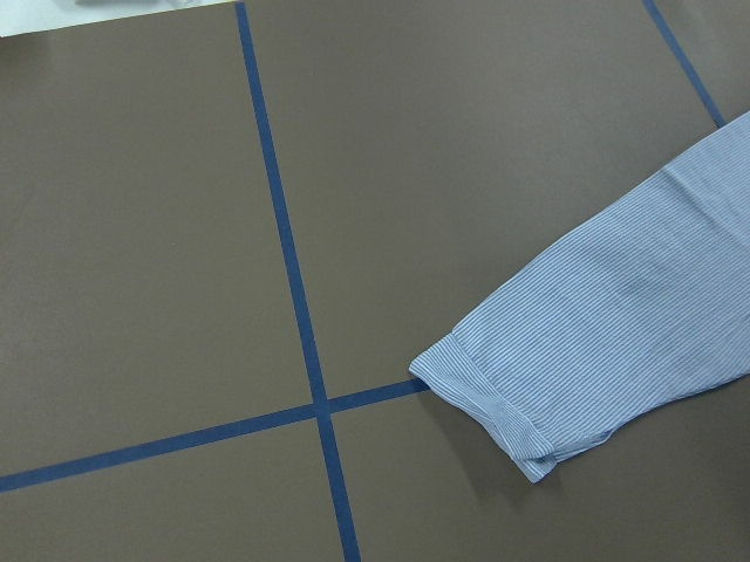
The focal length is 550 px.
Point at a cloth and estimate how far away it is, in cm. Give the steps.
Position in the image: (624, 322)
Edge pixels: (572, 230), (687, 396)
Span in the image = sqrt((687 - 572)**2 + (396 - 230)**2) = 202 px
Real span ~ 14.9 cm
Distance = focal length * real span / span in the image = 550 * 14.9 / 202 = 40.6 cm
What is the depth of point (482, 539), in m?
0.356
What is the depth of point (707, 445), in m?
0.384
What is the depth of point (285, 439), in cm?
37.6
